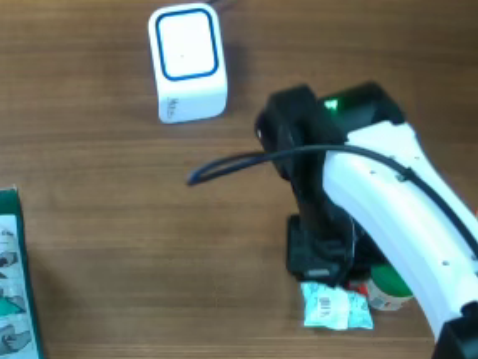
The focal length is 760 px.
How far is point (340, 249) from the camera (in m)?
0.712
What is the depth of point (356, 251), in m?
0.723
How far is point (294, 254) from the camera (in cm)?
75.5
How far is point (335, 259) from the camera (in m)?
0.730
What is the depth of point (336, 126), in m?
0.580
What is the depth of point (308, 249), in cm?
75.3
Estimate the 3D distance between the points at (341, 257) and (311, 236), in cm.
3.9
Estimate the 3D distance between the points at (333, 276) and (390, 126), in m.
0.206
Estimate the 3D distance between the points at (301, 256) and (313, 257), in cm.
1.2
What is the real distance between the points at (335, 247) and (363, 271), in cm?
5.4
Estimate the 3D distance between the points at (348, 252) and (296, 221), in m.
0.073
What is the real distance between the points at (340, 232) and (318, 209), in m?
0.053
